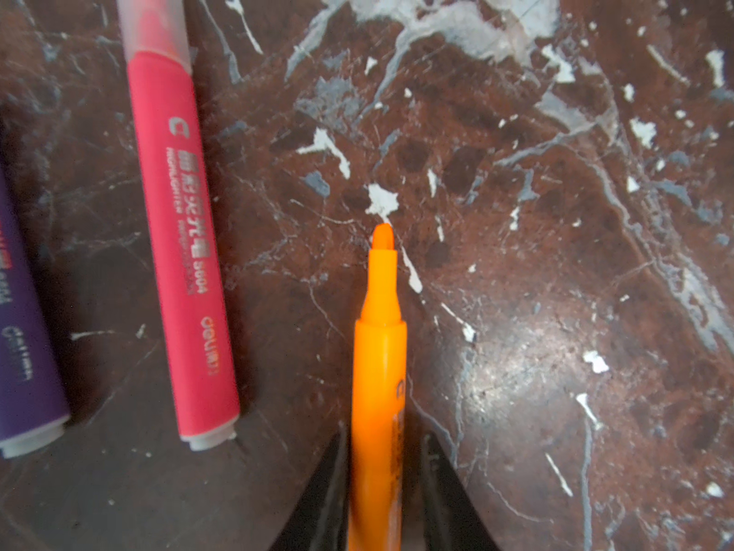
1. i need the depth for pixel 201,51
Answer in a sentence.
Pixel 201,51 is at a depth of 9.6 centimeters.
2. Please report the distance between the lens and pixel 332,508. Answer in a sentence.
The depth of pixel 332,508 is 7.1 centimeters.
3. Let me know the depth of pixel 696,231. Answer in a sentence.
The depth of pixel 696,231 is 8.9 centimeters.
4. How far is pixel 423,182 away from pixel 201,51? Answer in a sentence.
The real-world distance between pixel 423,182 and pixel 201,51 is approximately 7.6 centimeters.
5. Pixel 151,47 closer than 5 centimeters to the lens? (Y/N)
N.
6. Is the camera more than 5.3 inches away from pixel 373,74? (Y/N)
N.
